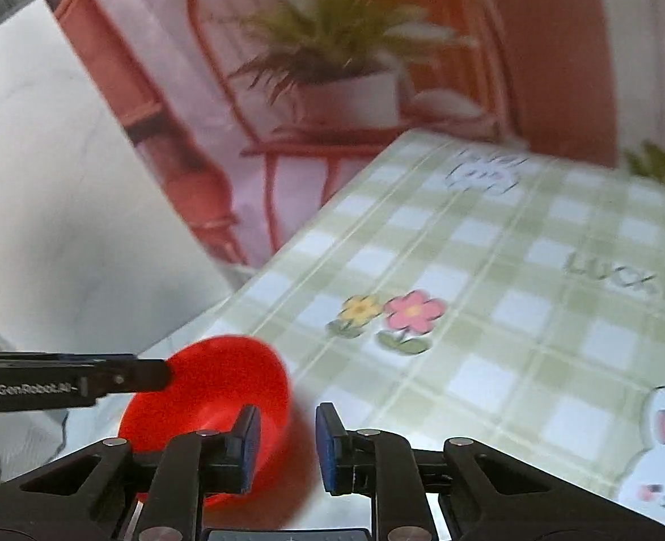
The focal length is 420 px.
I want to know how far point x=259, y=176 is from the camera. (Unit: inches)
The camera is 29.9 inches from point x=259, y=176.
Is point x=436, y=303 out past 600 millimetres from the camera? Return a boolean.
False
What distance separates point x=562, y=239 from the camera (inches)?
Approximately 12.3 inches.
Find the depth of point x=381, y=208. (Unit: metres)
Around 0.416 metres.
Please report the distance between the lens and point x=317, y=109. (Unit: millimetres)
Somewhere near 585 millimetres.
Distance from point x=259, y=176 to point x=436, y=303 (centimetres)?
Roughly 53.7 centimetres in a straight line.
